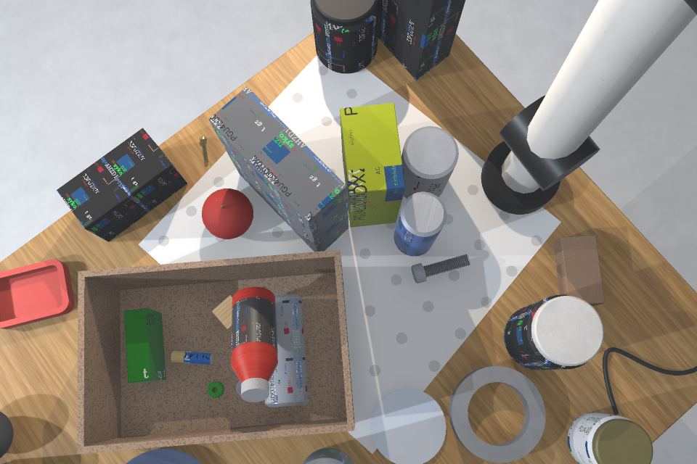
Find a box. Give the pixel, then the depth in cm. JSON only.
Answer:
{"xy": [372, 164], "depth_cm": 72.7}

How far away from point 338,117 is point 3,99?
123.6cm

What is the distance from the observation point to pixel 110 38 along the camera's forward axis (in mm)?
1781

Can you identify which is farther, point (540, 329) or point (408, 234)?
point (408, 234)

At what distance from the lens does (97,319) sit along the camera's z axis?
78.1 centimetres

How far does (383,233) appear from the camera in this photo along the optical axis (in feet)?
2.896

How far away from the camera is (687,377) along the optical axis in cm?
84.0

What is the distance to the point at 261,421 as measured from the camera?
829 millimetres

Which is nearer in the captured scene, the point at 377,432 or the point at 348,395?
the point at 348,395

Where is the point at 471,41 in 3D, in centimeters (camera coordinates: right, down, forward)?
(33.0, -51.1, 177.1)

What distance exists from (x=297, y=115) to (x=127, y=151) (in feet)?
0.769

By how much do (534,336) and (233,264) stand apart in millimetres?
344

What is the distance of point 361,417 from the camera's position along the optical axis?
0.832 metres

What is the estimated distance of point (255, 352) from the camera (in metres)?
0.716

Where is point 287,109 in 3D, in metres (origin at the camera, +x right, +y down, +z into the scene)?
(-0.085, -0.171, 0.921)

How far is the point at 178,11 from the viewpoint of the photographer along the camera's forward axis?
5.895 feet

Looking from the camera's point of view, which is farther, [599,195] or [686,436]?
[686,436]

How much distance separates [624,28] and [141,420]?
70.1 cm

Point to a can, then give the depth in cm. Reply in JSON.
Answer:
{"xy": [428, 160], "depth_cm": 77.6}
